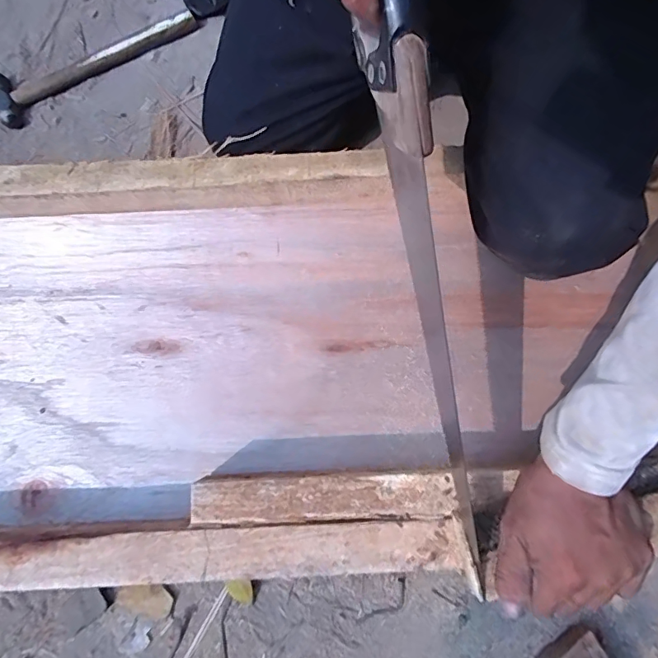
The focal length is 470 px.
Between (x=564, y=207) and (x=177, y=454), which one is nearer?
(x=564, y=207)

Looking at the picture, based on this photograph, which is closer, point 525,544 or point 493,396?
point 525,544

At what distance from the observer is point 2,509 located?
19.00 inches

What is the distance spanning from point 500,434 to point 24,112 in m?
0.711

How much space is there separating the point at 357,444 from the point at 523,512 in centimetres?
17.1

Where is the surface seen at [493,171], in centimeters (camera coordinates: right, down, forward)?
(13.5, -13.0, 37.2)

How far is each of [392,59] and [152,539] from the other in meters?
0.418

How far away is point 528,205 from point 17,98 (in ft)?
2.138

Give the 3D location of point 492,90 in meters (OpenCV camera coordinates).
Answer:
(0.137, -0.201, 0.374)

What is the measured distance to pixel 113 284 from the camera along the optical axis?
0.522m

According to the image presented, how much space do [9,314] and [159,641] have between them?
0.370 meters

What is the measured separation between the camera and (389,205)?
53.4 cm

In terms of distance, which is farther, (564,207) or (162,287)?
(162,287)

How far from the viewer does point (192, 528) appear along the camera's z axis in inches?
16.75

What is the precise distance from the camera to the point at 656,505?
387 mm

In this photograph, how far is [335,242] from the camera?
52.9 centimetres

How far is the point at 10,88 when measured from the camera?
606 millimetres

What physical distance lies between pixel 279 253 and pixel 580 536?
14.85 inches

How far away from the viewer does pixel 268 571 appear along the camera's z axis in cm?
41.8

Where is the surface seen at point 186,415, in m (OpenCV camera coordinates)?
(-0.145, 0.086, 0.496)

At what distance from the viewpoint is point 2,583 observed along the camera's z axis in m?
0.418
